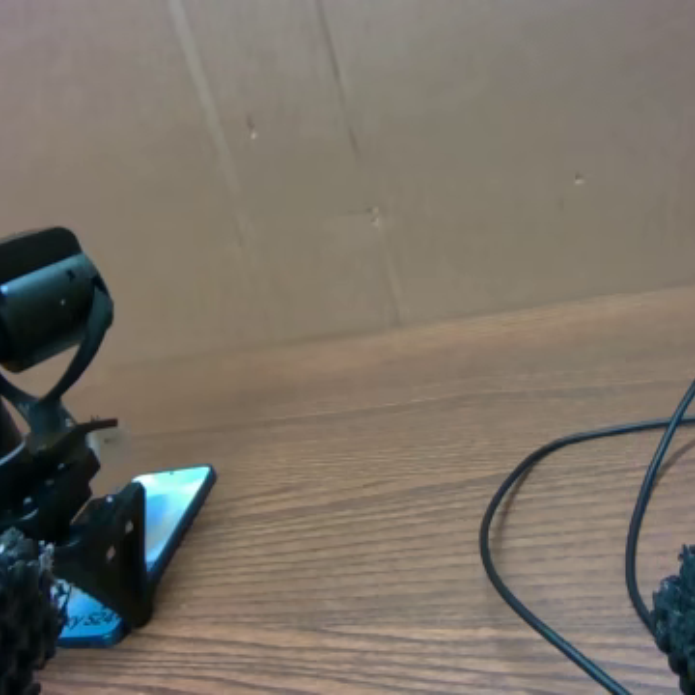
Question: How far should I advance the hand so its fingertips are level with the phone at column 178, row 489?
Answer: 30.6 centimetres or so.

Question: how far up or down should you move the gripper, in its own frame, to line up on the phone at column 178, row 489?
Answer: Shift 22.0 centimetres down.

